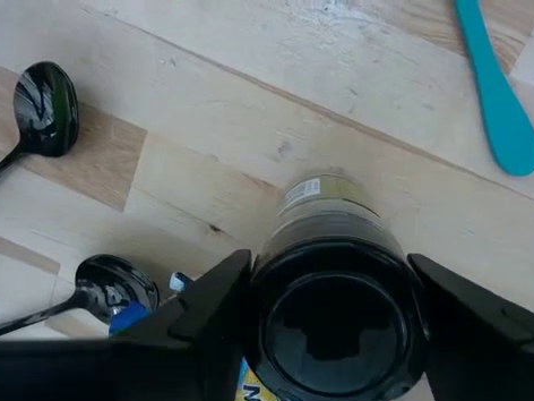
Tell me the sideways distance I'd have to cover to line up with the blue spoon.
(A) left by 0.088 metres
(B) right by 0.088 metres
Answer:
(B) right by 0.088 metres
If we only count the gripper's forward direction, how far is the blue spoon from the fingertips?
(A) 0.143 metres
(B) 0.068 metres
Answer:
(B) 0.068 metres
In image space from the wrist cam, does the gripper go up or down toward the blue spoon?
(A) down
(B) up
Answer:
(B) up
